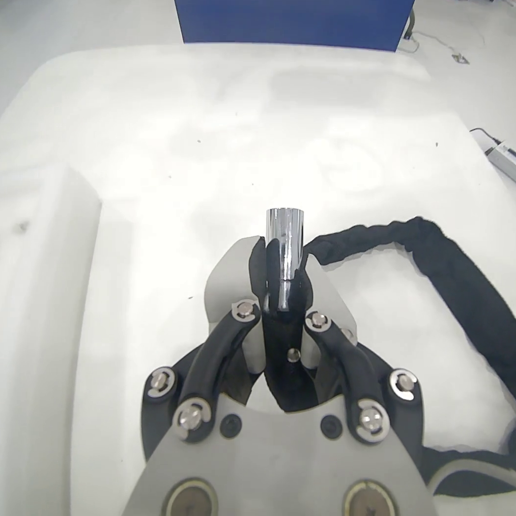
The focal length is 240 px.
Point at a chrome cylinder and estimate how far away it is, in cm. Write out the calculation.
Location: (283, 232)
Endpoints: (283, 311), (285, 208)
Size in the image = √((285 - 283)² + (311 - 208)²) = 103 px
Physical size ≈ 5.3 cm
Distance = focal length × physical size / size in the image = 240 × 5.3 / 103 = 12.3 cm
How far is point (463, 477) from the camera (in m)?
0.124
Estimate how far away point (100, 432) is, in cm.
13.3
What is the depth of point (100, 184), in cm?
21.9
